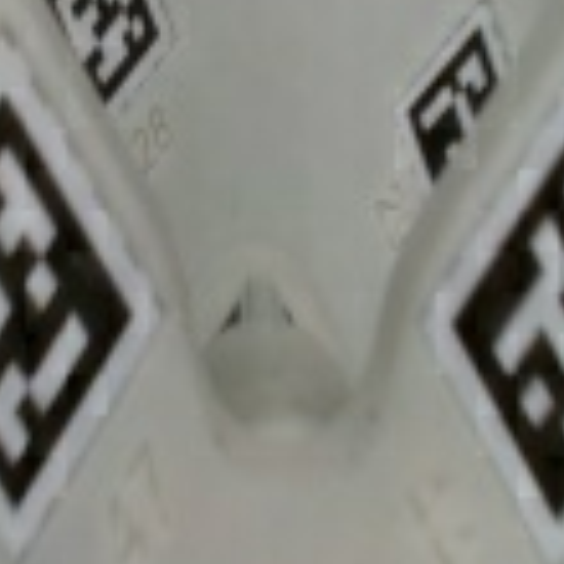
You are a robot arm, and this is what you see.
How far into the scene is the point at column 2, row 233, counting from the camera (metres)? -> 0.092
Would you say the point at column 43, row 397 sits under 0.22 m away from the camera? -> Yes
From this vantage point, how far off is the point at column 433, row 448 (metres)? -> 0.096
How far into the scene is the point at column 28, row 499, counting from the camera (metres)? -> 0.095
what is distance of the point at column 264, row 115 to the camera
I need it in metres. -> 0.195
